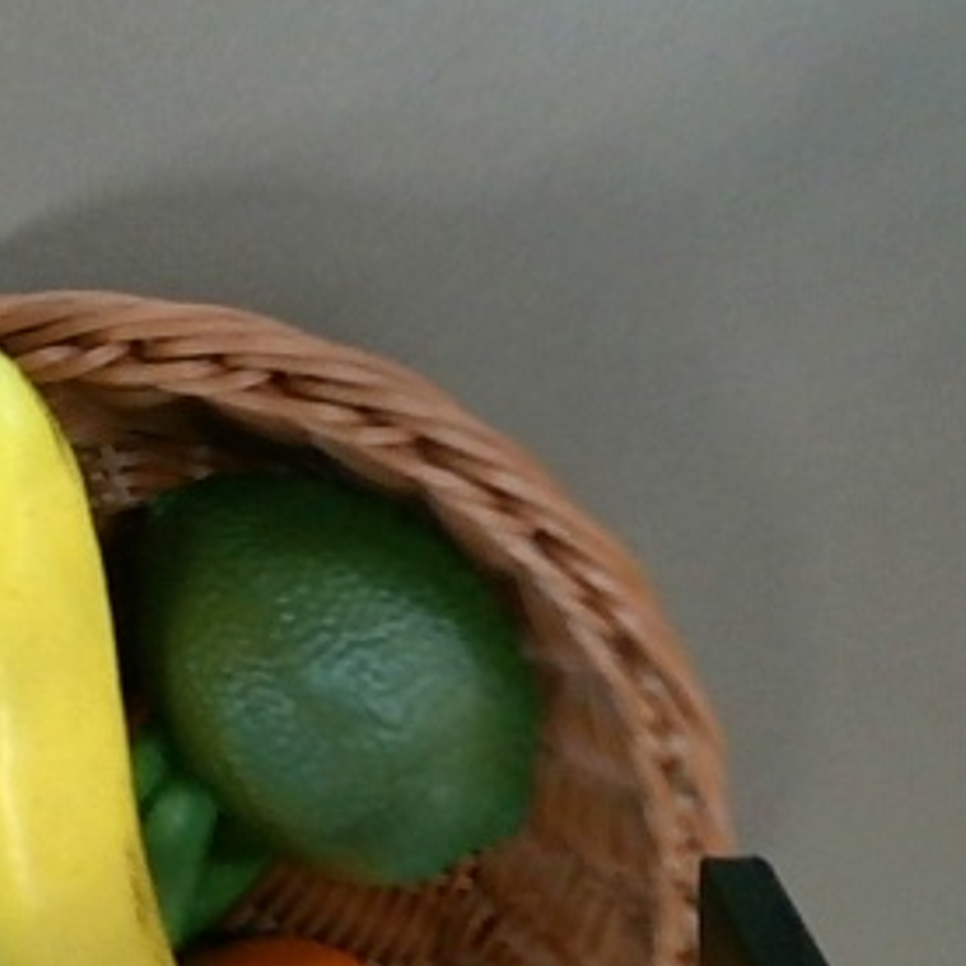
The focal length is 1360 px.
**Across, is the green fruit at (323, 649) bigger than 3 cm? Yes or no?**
yes

